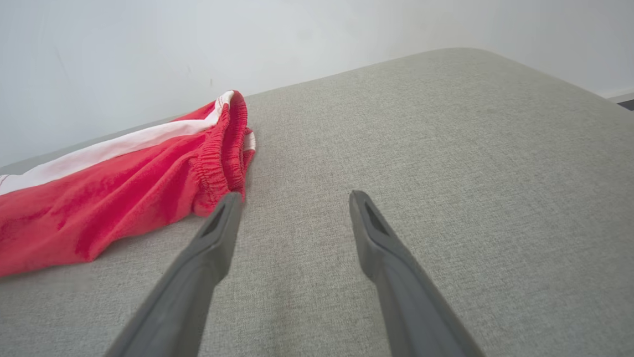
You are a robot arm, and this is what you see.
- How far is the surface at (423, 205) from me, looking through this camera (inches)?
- approx. 7.4 inches
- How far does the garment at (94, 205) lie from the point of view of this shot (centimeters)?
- approx. 21.1 centimeters
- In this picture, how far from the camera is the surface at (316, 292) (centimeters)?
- approx. 15.6 centimeters
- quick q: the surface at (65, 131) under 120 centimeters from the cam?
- yes
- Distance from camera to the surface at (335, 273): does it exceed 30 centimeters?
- no
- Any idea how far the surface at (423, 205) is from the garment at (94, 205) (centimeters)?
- approx. 25.5 centimeters
